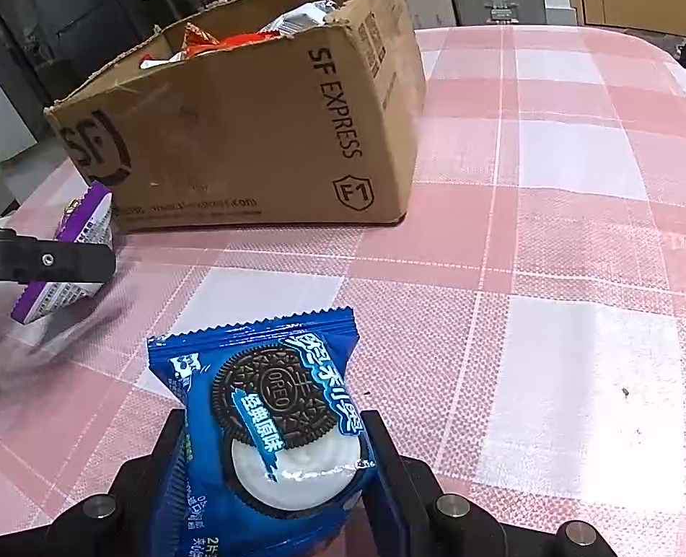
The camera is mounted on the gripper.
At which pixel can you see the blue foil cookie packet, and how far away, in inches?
(265, 451), 3.8in
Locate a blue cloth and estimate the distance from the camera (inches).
I'd need a view that shows the blue cloth, and this one doesn't.
